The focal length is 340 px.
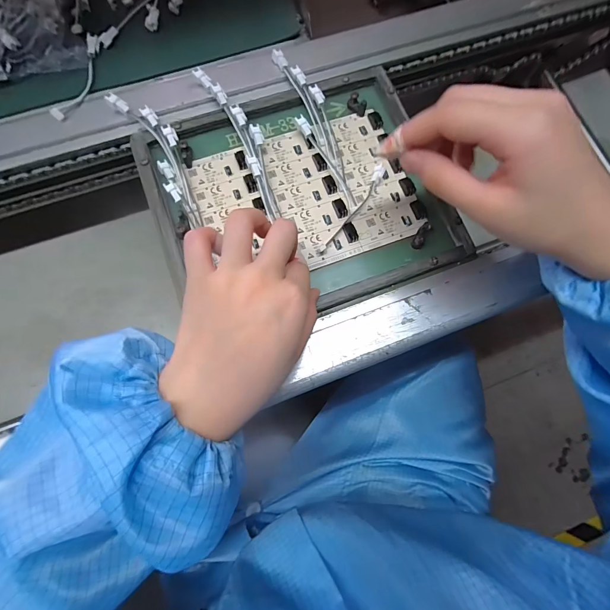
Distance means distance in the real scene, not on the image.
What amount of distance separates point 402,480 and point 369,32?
1.617 ft

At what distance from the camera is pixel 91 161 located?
0.303m

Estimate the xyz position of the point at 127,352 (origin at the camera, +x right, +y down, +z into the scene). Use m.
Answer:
(-0.094, 0.025, 0.178)

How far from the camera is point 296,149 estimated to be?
0.996 ft

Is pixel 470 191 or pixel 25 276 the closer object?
pixel 470 191

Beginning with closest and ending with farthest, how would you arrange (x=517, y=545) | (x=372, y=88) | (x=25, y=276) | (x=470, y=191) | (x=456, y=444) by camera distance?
(x=470, y=191) → (x=517, y=545) → (x=372, y=88) → (x=25, y=276) → (x=456, y=444)

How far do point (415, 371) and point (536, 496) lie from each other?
73.1 cm

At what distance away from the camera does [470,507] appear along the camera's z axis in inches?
15.94

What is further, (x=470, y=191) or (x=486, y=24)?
(x=486, y=24)

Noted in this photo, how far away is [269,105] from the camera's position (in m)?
0.306

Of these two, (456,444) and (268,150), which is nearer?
(268,150)

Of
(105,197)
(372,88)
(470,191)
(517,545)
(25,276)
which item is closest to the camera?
(470,191)

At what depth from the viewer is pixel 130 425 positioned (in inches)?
5.77

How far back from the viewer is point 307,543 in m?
0.283

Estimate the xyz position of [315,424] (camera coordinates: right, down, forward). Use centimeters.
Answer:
(1.5, 17.0, 47.7)

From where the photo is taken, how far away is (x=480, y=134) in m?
0.174

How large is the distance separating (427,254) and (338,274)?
3.01 inches

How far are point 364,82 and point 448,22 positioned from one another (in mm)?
115

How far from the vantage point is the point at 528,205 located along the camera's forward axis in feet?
0.582

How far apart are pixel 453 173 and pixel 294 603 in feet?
1.012

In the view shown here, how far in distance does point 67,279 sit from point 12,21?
9.14 inches

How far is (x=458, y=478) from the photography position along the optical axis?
0.415 meters

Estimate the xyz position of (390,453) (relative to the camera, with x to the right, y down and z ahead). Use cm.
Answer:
(10.6, 18.5, 41.7)
